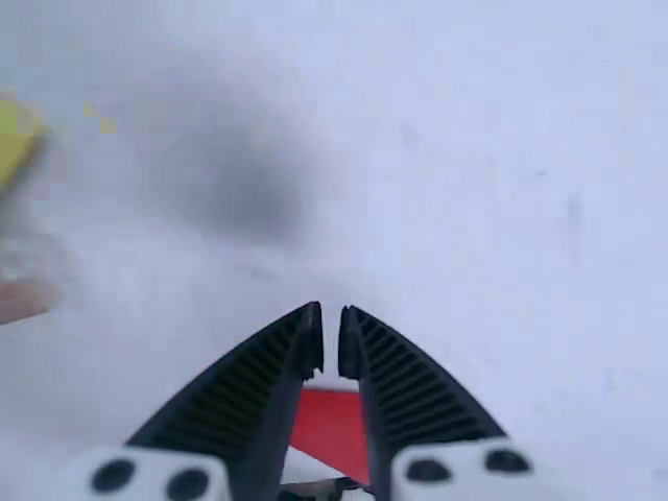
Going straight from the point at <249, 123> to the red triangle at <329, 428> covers 13.7 centimeters.
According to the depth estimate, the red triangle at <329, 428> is 20.1 centimeters from the camera.
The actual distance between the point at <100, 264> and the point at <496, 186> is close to 12.5 centimeters.
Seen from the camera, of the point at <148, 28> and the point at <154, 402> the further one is the point at <154, 402>.
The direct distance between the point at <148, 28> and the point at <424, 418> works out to 10.1 centimeters.
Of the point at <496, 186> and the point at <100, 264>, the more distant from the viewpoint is the point at <100, 264>.
